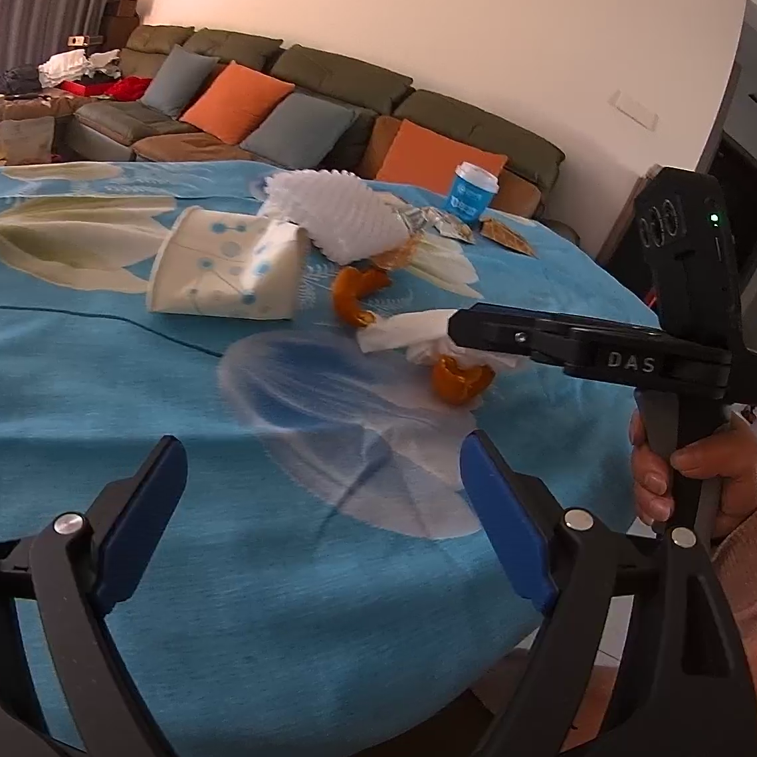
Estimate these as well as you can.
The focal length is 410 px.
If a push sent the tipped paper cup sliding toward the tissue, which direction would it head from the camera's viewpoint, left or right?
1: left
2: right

2

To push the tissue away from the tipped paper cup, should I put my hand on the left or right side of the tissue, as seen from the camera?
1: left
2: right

1

